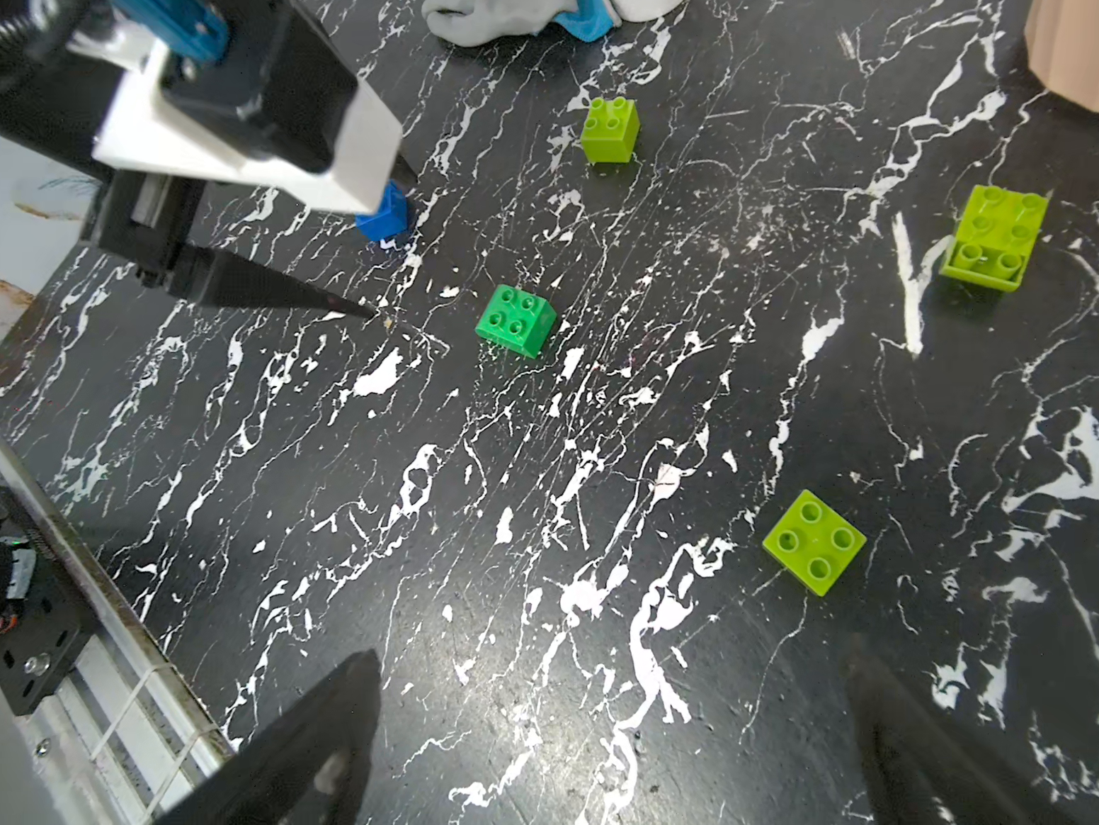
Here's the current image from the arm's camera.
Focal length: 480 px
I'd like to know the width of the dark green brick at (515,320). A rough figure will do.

0.05 m

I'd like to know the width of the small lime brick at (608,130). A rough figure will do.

0.04 m

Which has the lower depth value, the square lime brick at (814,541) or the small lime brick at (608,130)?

the square lime brick

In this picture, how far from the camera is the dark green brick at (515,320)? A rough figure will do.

0.29 m

